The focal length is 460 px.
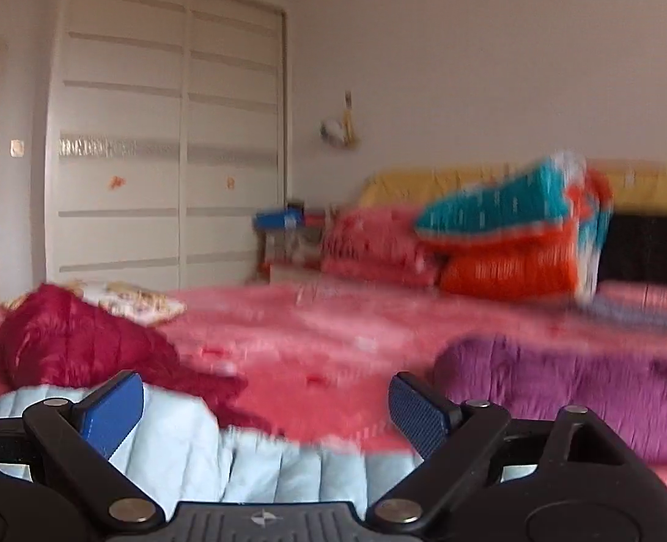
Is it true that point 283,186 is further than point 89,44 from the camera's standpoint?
Yes

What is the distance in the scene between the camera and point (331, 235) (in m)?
2.161

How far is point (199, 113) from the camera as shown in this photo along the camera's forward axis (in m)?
2.651

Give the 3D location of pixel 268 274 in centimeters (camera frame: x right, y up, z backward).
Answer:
(-41.0, -2.2, -287.7)

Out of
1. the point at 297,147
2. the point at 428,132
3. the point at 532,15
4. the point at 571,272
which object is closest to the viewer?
the point at 571,272

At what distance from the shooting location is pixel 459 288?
5.384ft

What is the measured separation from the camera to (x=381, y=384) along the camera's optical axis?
0.812 m

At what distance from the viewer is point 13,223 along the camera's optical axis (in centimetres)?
231.6

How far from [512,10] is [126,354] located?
221.9 centimetres

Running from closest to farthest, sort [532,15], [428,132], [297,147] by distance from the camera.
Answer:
[532,15] → [428,132] → [297,147]

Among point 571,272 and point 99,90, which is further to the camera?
point 99,90

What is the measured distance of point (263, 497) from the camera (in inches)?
15.48

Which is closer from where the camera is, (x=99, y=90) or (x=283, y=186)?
(x=99, y=90)

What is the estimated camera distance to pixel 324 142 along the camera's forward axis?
283.6cm

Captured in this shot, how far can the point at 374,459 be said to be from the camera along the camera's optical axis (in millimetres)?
458

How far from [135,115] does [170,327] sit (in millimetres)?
1805

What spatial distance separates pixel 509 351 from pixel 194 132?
2424mm

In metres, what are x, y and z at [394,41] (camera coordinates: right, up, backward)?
(0.373, 1.304, -2.382)

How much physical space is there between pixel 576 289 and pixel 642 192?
640mm

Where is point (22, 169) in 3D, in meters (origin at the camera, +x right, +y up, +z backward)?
(-1.885, 0.642, -2.309)

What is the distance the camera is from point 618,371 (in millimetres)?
669

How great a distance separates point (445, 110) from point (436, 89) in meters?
0.132

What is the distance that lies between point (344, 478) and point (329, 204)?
2510 millimetres
